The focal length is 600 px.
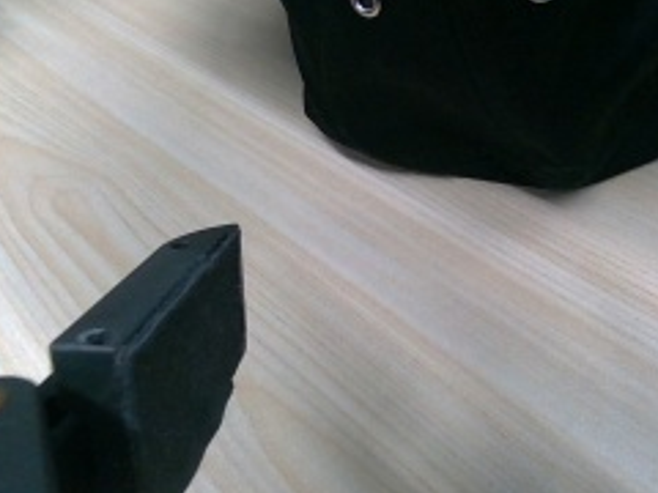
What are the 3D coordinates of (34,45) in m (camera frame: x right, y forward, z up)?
(-0.135, 0.291, 0.094)

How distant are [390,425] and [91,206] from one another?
0.421 feet

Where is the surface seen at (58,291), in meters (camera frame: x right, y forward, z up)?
(-0.078, 0.187, -0.013)

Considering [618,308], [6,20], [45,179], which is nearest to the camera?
[618,308]

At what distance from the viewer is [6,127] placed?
250 millimetres

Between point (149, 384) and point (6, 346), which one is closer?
point (149, 384)

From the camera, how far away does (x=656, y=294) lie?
0.460 feet

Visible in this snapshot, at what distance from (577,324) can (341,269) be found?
64 mm

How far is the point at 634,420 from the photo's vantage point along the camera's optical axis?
0.406 feet

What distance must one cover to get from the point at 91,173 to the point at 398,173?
10.9 cm

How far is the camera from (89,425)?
6.9 centimetres

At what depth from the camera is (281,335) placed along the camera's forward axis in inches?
6.27

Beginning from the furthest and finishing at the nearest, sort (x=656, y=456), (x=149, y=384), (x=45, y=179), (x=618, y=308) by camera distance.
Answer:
1. (x=45, y=179)
2. (x=618, y=308)
3. (x=656, y=456)
4. (x=149, y=384)

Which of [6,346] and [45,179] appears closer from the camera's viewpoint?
[6,346]

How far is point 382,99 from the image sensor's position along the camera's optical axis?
0.17 meters

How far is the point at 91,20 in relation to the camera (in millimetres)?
297

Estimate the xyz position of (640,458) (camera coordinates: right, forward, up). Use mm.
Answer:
(65, 119, -44)

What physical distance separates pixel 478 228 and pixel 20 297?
5.34 inches

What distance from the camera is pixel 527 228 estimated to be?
0.16 metres

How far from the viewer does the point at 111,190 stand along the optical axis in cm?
21.1

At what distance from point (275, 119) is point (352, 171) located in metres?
0.04

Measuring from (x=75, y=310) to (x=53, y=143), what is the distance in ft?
0.28
